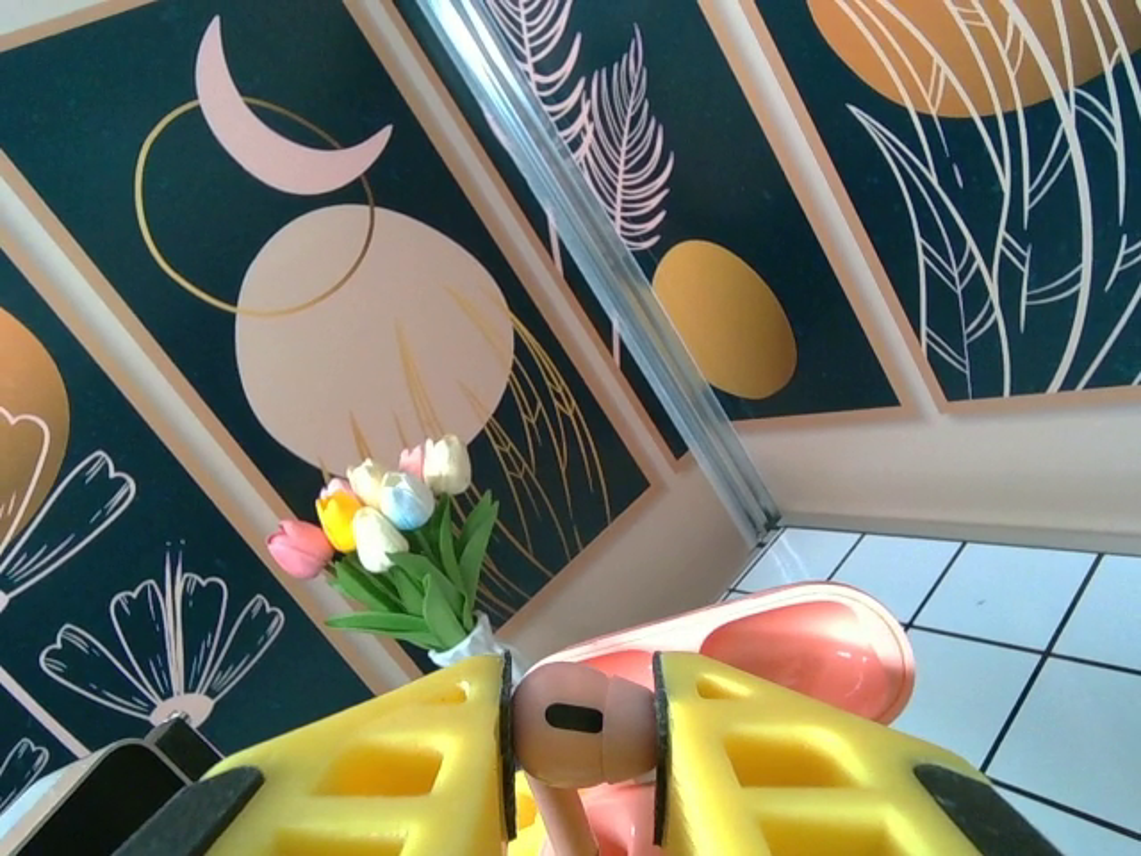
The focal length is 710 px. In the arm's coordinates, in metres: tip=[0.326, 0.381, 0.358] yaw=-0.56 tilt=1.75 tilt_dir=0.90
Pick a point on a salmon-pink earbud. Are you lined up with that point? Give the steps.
Salmon-pink earbud: at (583, 723)
Going straight down, the gripper lands at: (585, 695)
Offset right in the image ≈ 0.000 m
Offset up in the image ≈ -0.006 m
Image right, in the arm's axes = (cos(yaw), sin(yaw)) = (cos(-0.56), sin(-0.56)) = (0.847, -0.531)
Image up, in the arm's axes = (-sin(yaw), cos(yaw)) = (0.531, 0.847)
Move = offset right * image right + offset up * image up = 0.000 * (0.847, -0.531) + (-0.006) * (0.531, 0.847) = (-0.003, -0.005) m
New position = tip + move = (0.326, 0.381) + (-0.003, -0.005) = (0.323, 0.376) m
Length of the move = sqrt((-0.003)^2 + (-0.005)^2) = 0.006 m
Lined up (within 0.02 m)? 0.006 < 0.02, so yes
